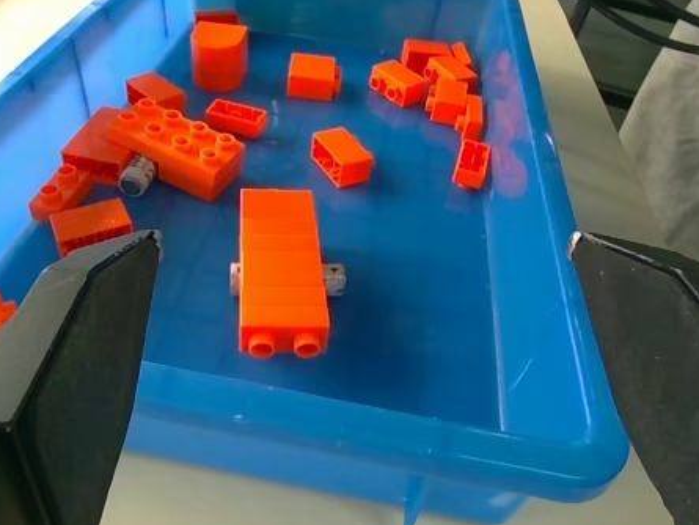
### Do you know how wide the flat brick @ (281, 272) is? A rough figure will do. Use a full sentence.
The real width of the flat brick @ (281, 272) is roughly 32 mm.

